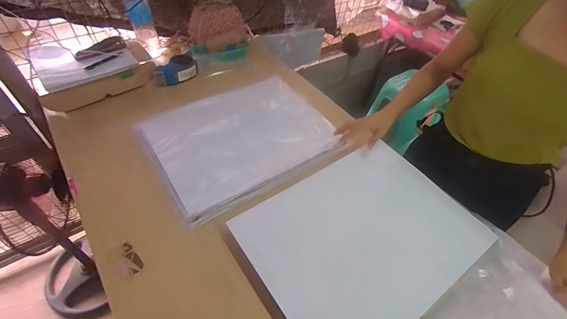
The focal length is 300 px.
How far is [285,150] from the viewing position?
88.6cm

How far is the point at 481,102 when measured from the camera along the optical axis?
0.660 meters

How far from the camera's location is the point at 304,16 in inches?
69.94

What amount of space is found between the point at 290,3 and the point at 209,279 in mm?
1461

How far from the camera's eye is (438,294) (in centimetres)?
59.7

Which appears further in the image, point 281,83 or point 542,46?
point 281,83

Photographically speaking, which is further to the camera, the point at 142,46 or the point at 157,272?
the point at 142,46

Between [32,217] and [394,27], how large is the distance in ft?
7.104

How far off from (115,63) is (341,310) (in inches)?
41.16

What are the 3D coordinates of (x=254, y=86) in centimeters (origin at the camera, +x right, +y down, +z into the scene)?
(-10.4, -26.6, 107.6)

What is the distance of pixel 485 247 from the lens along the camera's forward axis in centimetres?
66.5

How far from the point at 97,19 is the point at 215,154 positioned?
771 mm

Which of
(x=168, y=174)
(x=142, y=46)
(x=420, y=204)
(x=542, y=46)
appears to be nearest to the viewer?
(x=542, y=46)

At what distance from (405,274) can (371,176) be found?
250mm

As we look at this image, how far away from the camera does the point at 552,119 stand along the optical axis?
60.9 centimetres

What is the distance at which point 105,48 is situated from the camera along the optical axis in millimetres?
1087

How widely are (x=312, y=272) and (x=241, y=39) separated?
3.283 feet

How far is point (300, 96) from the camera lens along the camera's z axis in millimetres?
1077

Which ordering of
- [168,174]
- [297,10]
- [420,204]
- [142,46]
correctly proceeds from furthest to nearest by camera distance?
[297,10], [142,46], [168,174], [420,204]

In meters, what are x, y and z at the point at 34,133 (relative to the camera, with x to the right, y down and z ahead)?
(-0.931, -0.098, 1.107)

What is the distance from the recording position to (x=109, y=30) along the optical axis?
3.795 feet

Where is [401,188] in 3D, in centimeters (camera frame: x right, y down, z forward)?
(29.7, 7.2, 74.5)

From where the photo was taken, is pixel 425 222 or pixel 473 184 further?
pixel 473 184
